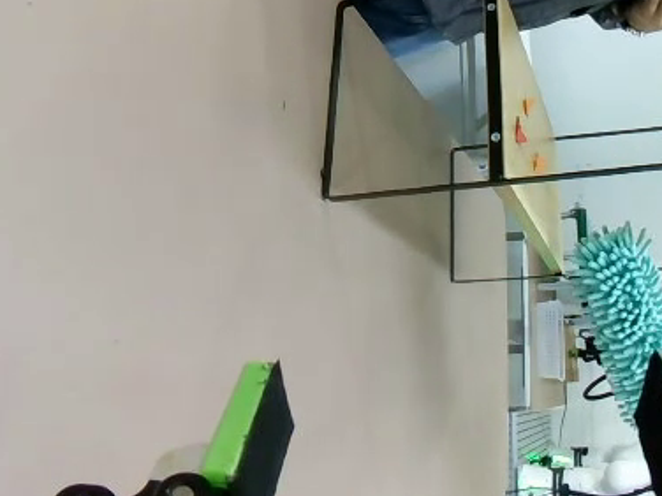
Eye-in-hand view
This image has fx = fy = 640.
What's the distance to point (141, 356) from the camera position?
0.343 m
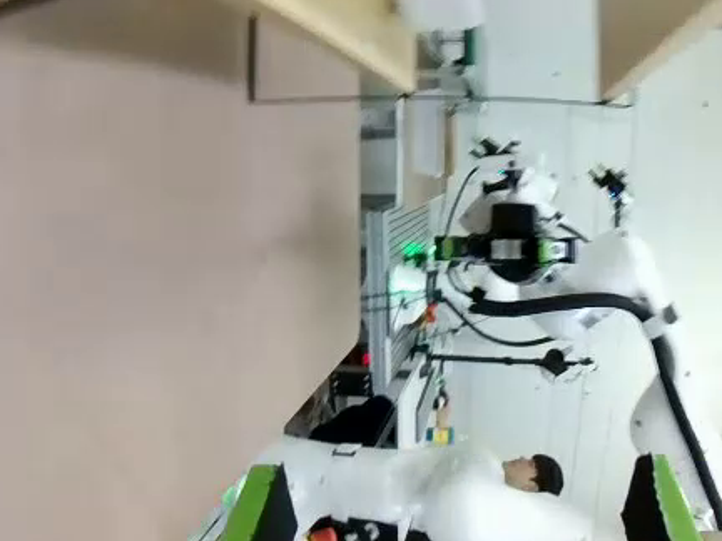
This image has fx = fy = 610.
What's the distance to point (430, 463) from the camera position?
0.844 m
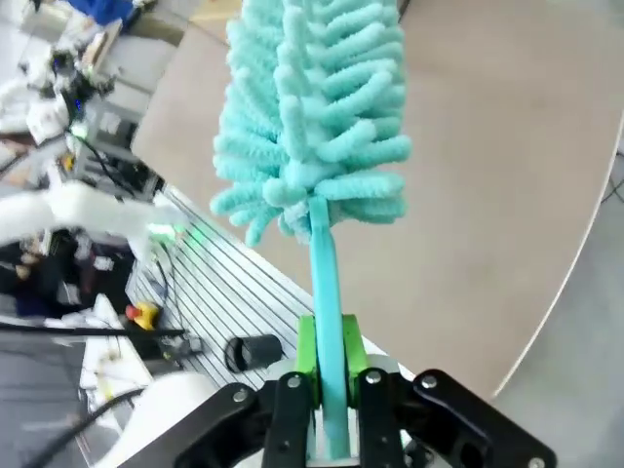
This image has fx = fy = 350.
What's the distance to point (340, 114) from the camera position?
0.137 m
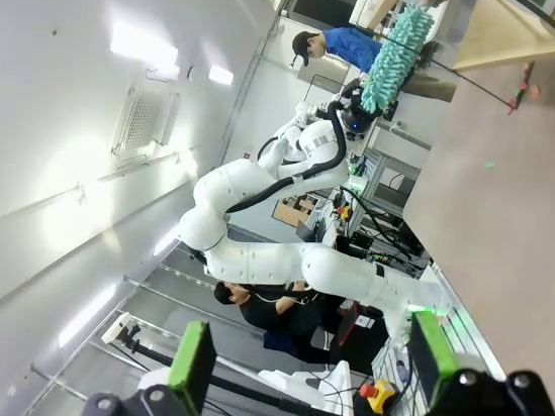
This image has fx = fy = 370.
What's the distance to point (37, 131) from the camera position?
1.769 m
